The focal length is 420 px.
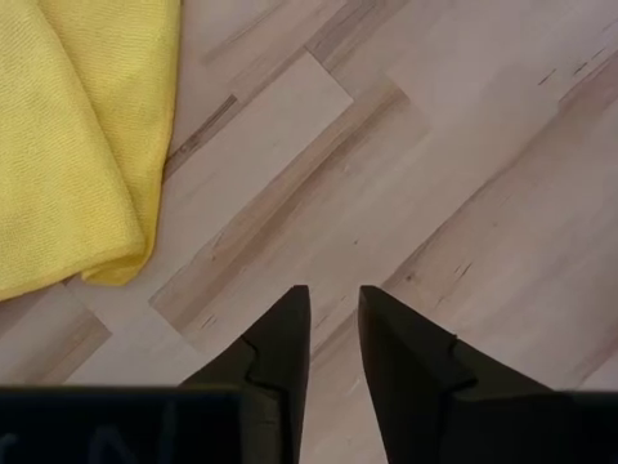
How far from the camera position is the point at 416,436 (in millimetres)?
69

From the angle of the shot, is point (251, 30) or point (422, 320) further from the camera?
point (251, 30)

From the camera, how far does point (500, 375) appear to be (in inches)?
2.48

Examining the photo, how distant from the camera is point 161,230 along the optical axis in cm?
25.5

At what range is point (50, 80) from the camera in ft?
0.75

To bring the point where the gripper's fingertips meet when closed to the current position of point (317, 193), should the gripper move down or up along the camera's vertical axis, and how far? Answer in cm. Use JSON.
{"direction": "up", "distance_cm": 4.4}

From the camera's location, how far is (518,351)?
27.2 cm

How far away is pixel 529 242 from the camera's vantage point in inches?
10.64

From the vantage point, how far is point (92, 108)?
236mm

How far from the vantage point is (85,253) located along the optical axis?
0.761 ft

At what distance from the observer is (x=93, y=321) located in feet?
0.83

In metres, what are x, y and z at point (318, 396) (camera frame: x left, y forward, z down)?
(-0.006, 0.265, 0.105)

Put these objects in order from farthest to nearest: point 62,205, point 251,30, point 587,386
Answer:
1. point 587,386
2. point 251,30
3. point 62,205

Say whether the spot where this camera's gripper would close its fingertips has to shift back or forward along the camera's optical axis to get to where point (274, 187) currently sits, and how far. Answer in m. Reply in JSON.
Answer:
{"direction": "forward", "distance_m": 0.149}

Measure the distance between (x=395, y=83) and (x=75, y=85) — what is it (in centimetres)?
18.9

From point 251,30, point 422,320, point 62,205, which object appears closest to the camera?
point 422,320

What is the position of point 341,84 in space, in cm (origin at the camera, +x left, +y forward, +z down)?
(-2.0, 25.9, -9.1)

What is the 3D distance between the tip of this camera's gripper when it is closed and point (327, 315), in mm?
157

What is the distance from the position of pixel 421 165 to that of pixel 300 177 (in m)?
0.08

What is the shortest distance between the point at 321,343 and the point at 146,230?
0.421 feet

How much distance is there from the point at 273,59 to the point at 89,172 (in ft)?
0.42

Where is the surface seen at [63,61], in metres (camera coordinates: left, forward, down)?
(0.138, 0.229, -0.096)

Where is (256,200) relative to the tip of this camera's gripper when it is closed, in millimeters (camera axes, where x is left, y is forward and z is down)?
(39, 148, -40)

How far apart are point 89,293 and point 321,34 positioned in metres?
0.21

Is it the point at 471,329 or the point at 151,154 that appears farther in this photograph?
the point at 471,329

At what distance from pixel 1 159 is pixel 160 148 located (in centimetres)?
8.9

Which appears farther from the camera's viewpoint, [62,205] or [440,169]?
[440,169]
